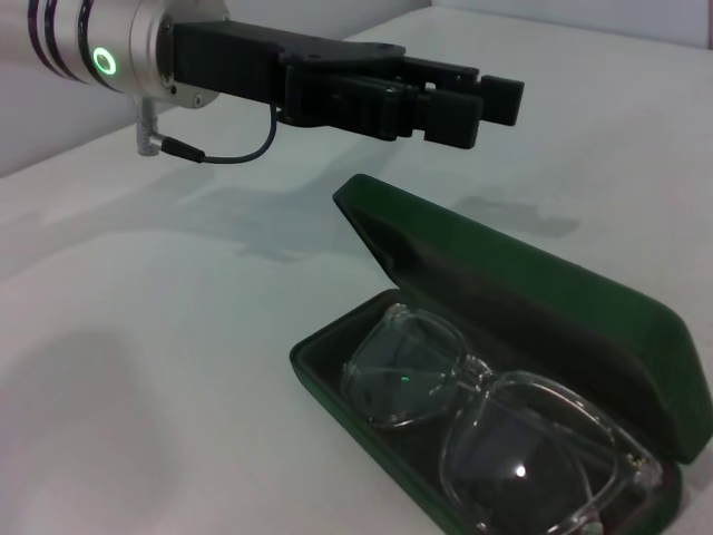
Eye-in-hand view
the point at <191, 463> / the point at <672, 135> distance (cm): 34.9
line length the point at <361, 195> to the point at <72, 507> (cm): 18.0
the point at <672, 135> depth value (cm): 43.4
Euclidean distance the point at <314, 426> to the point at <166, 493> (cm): 6.6
